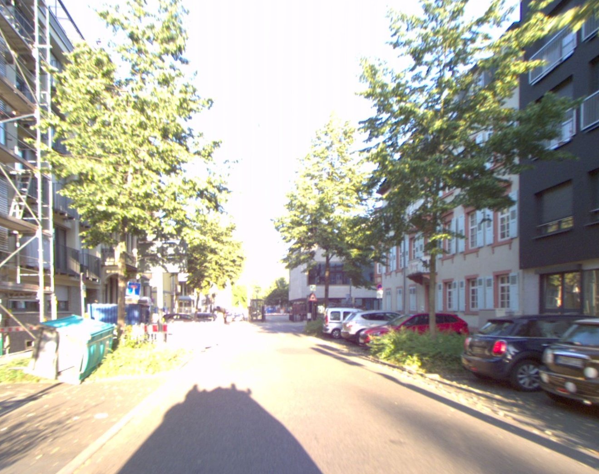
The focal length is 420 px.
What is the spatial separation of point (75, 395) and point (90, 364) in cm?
102

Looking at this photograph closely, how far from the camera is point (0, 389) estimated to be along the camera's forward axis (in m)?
8.44

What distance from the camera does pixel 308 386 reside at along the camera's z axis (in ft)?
28.9

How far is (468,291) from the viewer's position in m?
21.7

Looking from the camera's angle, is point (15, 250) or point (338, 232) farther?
point (338, 232)

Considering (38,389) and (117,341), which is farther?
(117,341)

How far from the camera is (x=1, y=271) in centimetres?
1410

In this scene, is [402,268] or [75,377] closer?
[75,377]

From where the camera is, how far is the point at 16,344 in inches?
580

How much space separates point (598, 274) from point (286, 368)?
10532mm

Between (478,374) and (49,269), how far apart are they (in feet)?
53.4

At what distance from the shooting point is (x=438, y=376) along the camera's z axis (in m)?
10.0

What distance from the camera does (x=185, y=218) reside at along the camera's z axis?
9.95 metres

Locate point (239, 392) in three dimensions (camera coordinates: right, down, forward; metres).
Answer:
(-1.26, 3.21, 8.13)

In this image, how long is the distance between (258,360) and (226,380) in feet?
11.6

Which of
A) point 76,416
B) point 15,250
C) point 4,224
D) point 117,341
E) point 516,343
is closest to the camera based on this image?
point 76,416

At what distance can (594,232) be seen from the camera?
45.9ft

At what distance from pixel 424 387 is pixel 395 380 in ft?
3.41

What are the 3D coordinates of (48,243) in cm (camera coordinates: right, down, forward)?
(-1039, 27, 1666)

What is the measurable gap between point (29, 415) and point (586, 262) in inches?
626

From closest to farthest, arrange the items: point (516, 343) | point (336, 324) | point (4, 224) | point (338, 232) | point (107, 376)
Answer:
1. point (516, 343)
2. point (107, 376)
3. point (4, 224)
4. point (336, 324)
5. point (338, 232)

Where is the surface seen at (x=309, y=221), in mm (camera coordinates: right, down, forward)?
(518, -797, 26472)

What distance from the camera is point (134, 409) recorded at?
6.62m
